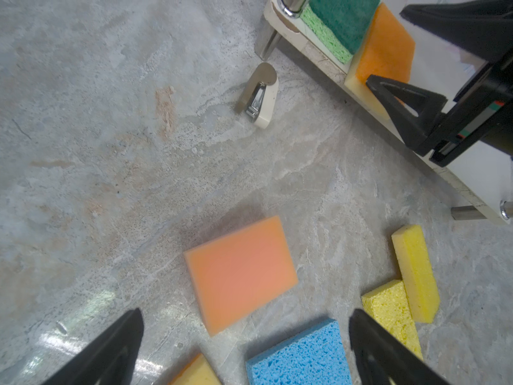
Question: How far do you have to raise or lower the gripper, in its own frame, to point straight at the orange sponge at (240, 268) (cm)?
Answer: You'd move 5.8 cm down.

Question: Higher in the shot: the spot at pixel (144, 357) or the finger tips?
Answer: The finger tips are higher in the shot.

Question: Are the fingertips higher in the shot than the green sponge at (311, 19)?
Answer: No.

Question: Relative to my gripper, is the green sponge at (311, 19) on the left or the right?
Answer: I'm going with right.

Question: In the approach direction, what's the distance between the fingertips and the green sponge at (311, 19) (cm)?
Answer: About 21.2 cm along the axis.

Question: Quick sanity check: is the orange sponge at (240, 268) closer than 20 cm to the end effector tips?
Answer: Yes

